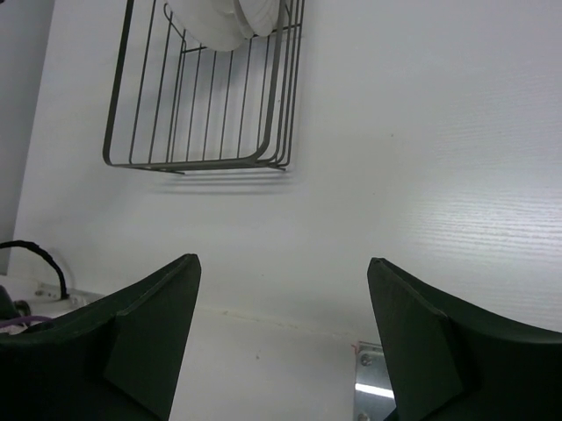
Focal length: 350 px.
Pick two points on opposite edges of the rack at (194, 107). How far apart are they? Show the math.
Physical size ≈ 24.9 cm
Opposite edges: (115, 76), (296, 91)
Size in pixels = √((296 − 115)² + (91 − 76)²) = 182 px
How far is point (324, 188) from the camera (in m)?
0.429
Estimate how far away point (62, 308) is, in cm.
58.1
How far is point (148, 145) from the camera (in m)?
0.574
